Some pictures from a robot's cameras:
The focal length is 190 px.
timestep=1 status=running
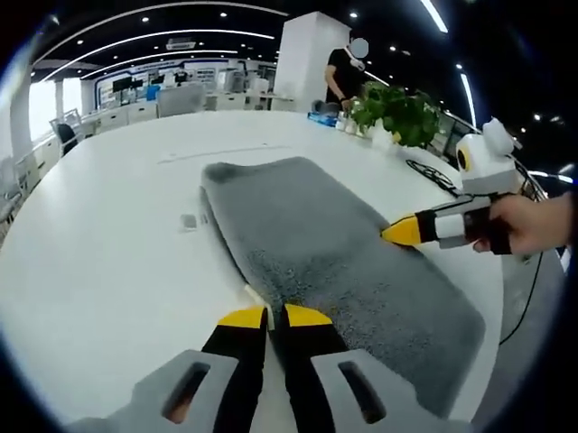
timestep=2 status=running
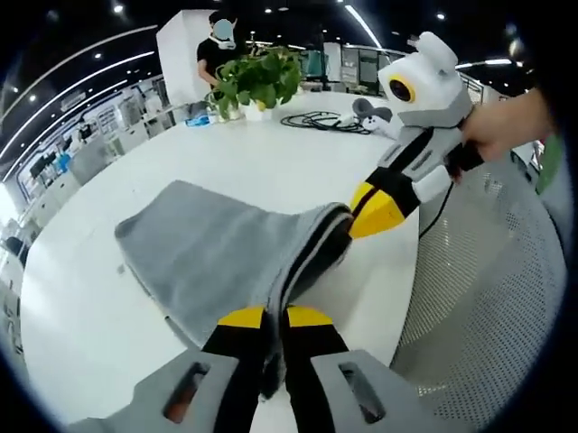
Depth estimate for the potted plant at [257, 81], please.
52.1 cm or so.

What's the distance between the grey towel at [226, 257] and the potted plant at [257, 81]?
That's roughly 59.7 cm.

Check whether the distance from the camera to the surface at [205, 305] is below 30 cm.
yes

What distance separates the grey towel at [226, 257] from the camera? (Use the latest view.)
That's 21.3 cm.

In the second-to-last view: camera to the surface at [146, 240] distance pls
The camera is 15.2 cm from the surface at [146, 240].

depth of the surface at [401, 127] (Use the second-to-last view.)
I'd say 50.9 cm.

